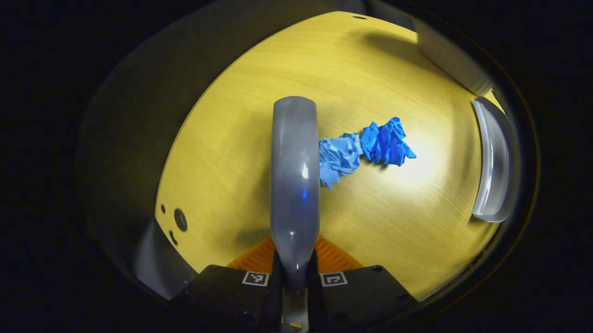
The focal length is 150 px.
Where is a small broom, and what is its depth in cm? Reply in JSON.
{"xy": [294, 176], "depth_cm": 10.5}
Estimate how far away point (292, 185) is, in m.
0.103
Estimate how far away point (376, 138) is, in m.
0.126
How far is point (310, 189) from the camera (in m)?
0.105
